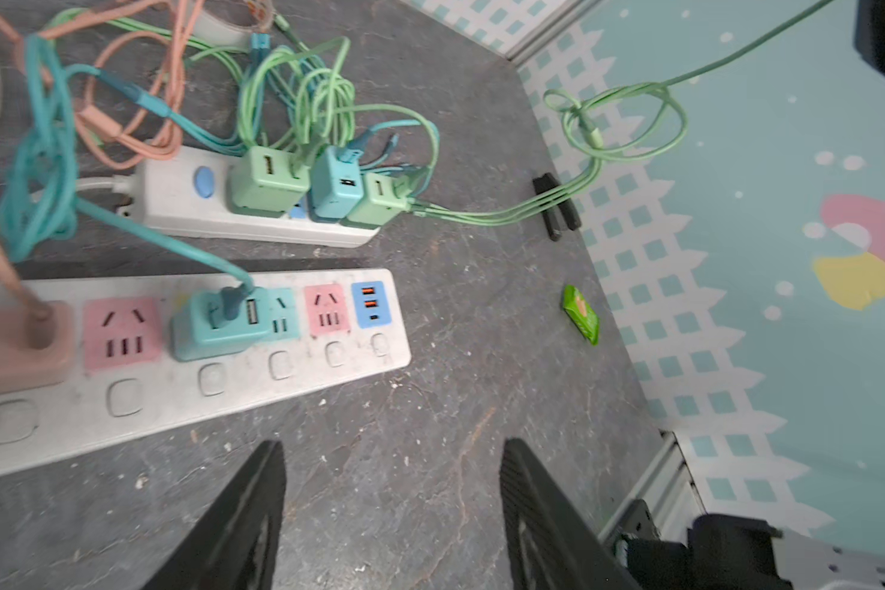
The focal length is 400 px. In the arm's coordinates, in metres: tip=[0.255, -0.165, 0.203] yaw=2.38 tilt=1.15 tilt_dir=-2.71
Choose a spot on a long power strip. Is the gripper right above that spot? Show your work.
Long power strip: at (105, 428)
Where the gripper would land: (170, 483)
Gap right in the image ≈ -0.042 m
Gap up in the image ≈ 0.019 m
Image right, in the arm's axes = (cos(yaw), sin(yaw)) = (cos(2.38), sin(2.38)) = (-0.724, 0.690)
Image up, in the arm's axes = (-sin(yaw), cos(yaw)) = (-0.690, -0.724)
Move = gap right × image right + gap up × image up = -0.042 × (-0.724, 0.690) + 0.019 × (-0.690, -0.724) = (0.017, -0.043) m
New position = tip + move = (0.255, -0.165) + (0.017, -0.043) = (0.272, -0.208) m
Length of the move = √(0.017² + (-0.043)²) = 0.046 m
Lined up (within 0.02 m)? 0.046 ≥ 0.02, so no
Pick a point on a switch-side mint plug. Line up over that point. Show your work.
Switch-side mint plug: at (264, 179)
Where the gripper would land: (170, 483)
Gap right in the image ≈ -0.004 m
Gap up in the image ≈ 0.148 m
Image right, in the arm's axes = (cos(yaw), sin(yaw)) = (cos(2.38), sin(2.38)) = (-0.724, 0.690)
Image up, in the arm's axes = (-sin(yaw), cos(yaw)) = (-0.690, -0.724)
Move = gap right × image right + gap up × image up = -0.004 × (-0.724, 0.690) + 0.148 × (-0.690, -0.724) = (-0.099, -0.110) m
New position = tip + move = (0.255, -0.165) + (-0.099, -0.110) = (0.156, -0.275) m
Length of the move = √((-0.099)² + (-0.110)²) = 0.148 m
Already lined up (within 0.02 m)? 0.148 ≥ 0.02, so no
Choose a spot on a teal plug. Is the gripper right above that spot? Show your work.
Teal plug: at (219, 323)
Where the gripper would land: (170, 483)
Gap right in the image ≈ -0.016 m, after correcting for the viewing angle (in raw pixels, the point is right of the landing spot)
Gap up in the image ≈ 0.058 m
Image right, in the arm's axes = (cos(yaw), sin(yaw)) = (cos(2.38), sin(2.38)) = (-0.724, 0.690)
Image up, in the arm's axes = (-sin(yaw), cos(yaw)) = (-0.690, -0.724)
Move = gap right × image right + gap up × image up = -0.016 × (-0.724, 0.690) + 0.058 × (-0.690, -0.724) = (-0.028, -0.053) m
New position = tip + move = (0.255, -0.165) + (-0.028, -0.053) = (0.227, -0.218) m
Length of the move = √((-0.028)² + (-0.053)²) = 0.060 m
Lined up (within 0.02 m)? 0.060 ≥ 0.02, so no
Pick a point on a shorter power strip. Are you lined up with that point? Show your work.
Shorter power strip: at (174, 200)
Where the gripper would land: (170, 483)
Gap right in the image ≈ -0.043 m
Gap up in the image ≈ 0.142 m
Image right, in the arm's axes = (cos(yaw), sin(yaw)) = (cos(2.38), sin(2.38)) = (-0.724, 0.690)
Image up, in the arm's axes = (-sin(yaw), cos(yaw)) = (-0.690, -0.724)
Move = gap right × image right + gap up × image up = -0.043 × (-0.724, 0.690) + 0.142 × (-0.690, -0.724) = (-0.067, -0.132) m
New position = tip + move = (0.255, -0.165) + (-0.067, -0.132) = (0.188, -0.297) m
Length of the move = √((-0.067)² + (-0.132)²) = 0.148 m
Lined up (within 0.02 m)? 0.148 ≥ 0.02, so no
